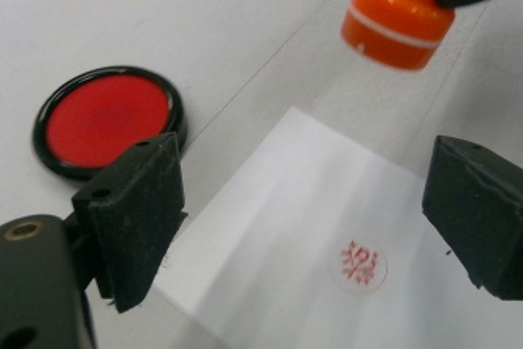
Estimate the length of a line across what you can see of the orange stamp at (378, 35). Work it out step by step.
True span ~ 2.5 cm
Opposite edges: (341, 35), (444, 35)
Apparent span = 444 - 341 = 103 px
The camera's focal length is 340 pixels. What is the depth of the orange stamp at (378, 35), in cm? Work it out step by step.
Distance = focal length * true span / apparent span = 340 * 2.5 / 103 = 8.3 cm
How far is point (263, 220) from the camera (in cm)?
14.4
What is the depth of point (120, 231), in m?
0.070
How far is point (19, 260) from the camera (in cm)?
5.8
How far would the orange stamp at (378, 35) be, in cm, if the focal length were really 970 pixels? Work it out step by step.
Distance = focal length * true span / apparent span = 970 * 2.5 / 103 = 23.5 cm
